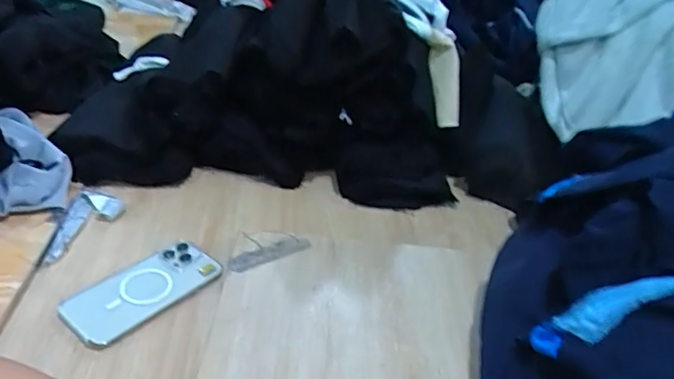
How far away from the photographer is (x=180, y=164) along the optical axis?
0.697 meters

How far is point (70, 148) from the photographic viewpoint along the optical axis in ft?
2.308

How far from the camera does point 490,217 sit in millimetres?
778

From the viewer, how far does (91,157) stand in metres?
0.705

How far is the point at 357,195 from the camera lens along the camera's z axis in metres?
0.754

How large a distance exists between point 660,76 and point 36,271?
0.801m

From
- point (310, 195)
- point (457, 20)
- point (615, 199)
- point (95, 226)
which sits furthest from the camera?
point (457, 20)

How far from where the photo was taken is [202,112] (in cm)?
69.5

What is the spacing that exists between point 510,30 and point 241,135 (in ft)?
2.238

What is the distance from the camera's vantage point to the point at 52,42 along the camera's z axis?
875 mm

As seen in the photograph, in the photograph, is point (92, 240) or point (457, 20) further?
point (457, 20)

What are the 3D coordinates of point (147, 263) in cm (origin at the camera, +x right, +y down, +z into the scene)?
(-21.9, 8.5, 58.1)

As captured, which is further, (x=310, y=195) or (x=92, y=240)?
(x=310, y=195)

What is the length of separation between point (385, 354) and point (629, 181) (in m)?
0.258

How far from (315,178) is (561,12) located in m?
0.435

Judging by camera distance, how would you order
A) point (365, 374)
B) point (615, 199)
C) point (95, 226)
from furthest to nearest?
point (95, 226) > point (365, 374) > point (615, 199)

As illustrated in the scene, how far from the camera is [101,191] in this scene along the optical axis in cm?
68.6

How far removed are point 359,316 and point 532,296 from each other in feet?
0.548

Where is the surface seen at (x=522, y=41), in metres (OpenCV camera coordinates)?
(0.385, -0.307, 1.039)

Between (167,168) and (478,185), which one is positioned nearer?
(167,168)

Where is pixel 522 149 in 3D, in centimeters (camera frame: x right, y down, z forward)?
(28.8, -6.2, 77.9)

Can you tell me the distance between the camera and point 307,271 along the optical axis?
55.5 centimetres

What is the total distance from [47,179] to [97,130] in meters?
0.112
